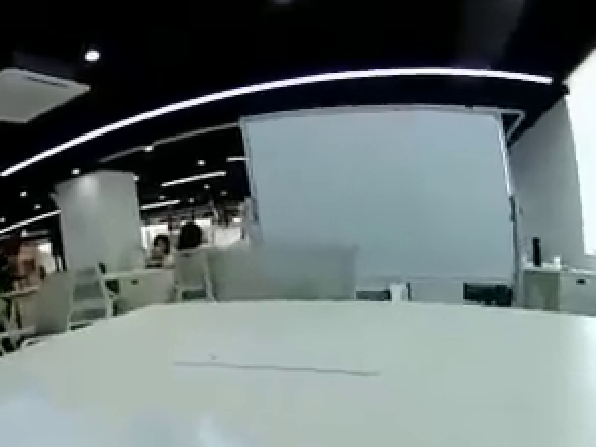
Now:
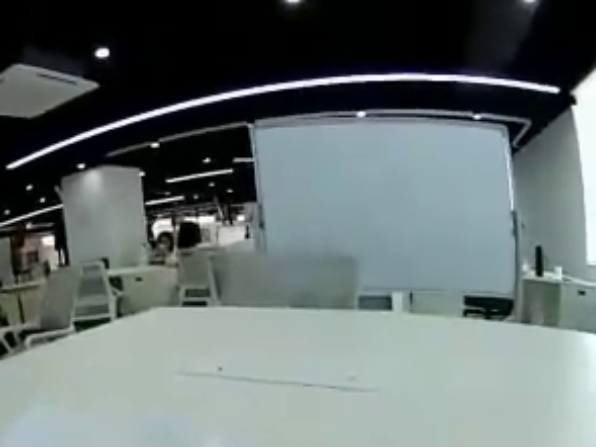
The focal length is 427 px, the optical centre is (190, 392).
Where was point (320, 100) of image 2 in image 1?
[312, 97]
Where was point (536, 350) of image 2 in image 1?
[538, 334]
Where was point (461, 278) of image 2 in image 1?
[460, 266]
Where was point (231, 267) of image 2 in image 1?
[227, 264]
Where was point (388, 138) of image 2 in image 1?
[383, 129]
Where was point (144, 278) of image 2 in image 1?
[140, 280]
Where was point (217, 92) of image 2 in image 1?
[209, 92]
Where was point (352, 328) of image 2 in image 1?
[351, 317]
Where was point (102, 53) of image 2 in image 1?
[92, 56]
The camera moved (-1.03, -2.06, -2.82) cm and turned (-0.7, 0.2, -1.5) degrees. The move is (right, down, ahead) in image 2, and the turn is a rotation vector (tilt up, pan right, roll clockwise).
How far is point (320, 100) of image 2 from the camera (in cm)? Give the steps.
In image 1: (312, 97)
Lens distortion: too large to triangulate
Depth ≈ 391.4 cm
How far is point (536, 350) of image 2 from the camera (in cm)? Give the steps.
In image 1: (538, 334)
Lens distortion: too large to triangulate
Depth ≈ 61.3 cm
